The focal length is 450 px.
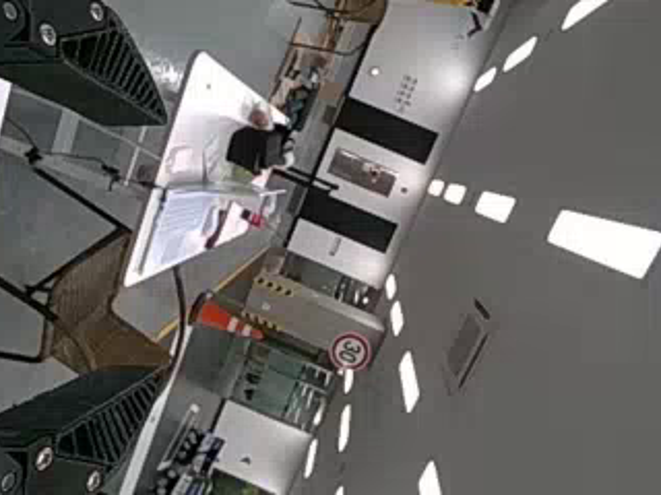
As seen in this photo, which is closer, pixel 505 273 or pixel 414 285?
pixel 505 273

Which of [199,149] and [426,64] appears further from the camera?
[426,64]

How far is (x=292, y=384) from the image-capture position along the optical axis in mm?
9712

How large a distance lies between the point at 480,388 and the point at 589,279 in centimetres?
134.7

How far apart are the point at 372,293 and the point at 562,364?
6696 millimetres

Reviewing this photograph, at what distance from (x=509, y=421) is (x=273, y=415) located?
7543 millimetres

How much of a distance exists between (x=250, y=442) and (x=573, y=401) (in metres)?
8.33

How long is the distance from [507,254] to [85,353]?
149.82 inches

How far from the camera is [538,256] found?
3641 millimetres

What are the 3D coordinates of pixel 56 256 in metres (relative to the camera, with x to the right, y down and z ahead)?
(-1.264, 0.043, 2.041)

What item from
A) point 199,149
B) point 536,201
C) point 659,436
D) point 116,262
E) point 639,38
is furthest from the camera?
point 536,201

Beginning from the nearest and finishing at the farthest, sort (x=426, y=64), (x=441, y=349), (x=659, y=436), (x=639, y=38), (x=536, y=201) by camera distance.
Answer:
(x=659, y=436)
(x=639, y=38)
(x=536, y=201)
(x=441, y=349)
(x=426, y=64)

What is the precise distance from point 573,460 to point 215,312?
3488 millimetres

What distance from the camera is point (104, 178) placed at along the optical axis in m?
1.13

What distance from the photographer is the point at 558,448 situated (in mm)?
2513

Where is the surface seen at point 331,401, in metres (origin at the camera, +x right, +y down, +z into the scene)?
(0.018, 3.421, 9.940)

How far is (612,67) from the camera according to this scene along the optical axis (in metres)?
3.72

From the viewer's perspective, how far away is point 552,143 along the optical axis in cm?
428.7

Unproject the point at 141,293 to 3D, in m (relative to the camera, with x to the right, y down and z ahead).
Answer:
(-1.550, 0.381, 3.646)

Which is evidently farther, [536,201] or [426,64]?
[426,64]

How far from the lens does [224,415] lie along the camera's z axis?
31.475ft

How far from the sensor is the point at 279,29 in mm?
3846

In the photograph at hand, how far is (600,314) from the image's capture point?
2627 mm
